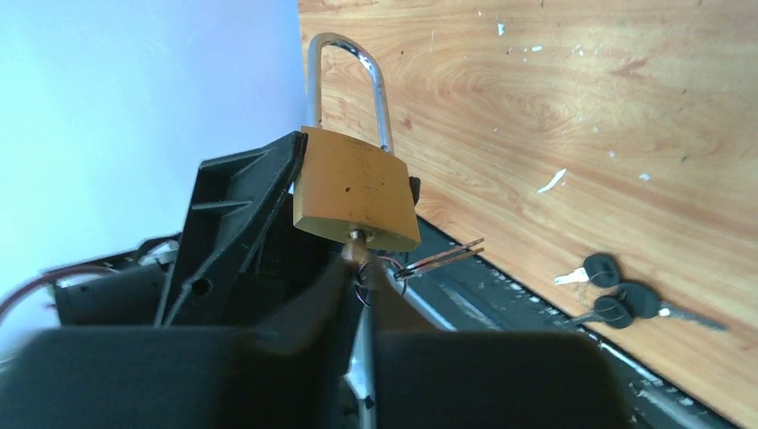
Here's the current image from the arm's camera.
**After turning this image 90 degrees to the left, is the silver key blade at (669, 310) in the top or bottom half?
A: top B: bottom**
A

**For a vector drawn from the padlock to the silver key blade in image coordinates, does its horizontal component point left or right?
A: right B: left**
A

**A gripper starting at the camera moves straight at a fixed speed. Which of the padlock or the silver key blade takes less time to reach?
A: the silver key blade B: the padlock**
B

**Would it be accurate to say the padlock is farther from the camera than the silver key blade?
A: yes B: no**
B

